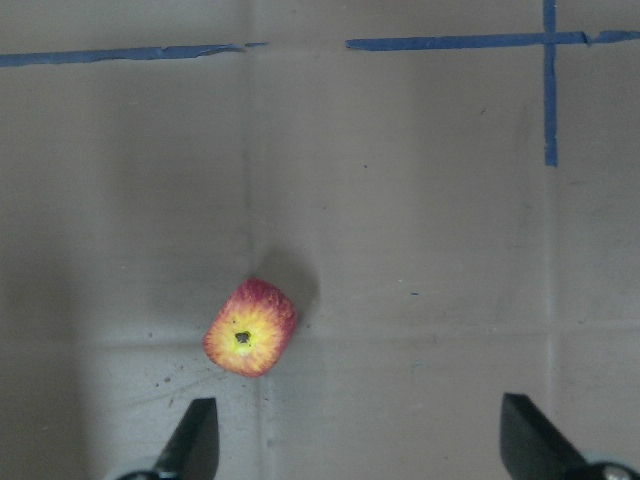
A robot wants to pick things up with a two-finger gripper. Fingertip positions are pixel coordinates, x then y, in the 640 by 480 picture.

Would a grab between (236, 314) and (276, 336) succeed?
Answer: No

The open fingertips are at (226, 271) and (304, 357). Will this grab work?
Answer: Yes

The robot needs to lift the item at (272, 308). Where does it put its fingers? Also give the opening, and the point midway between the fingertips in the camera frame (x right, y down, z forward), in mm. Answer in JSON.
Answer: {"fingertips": [[213, 299], [298, 350]], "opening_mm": 76, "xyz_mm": [-54, 68, 356]}

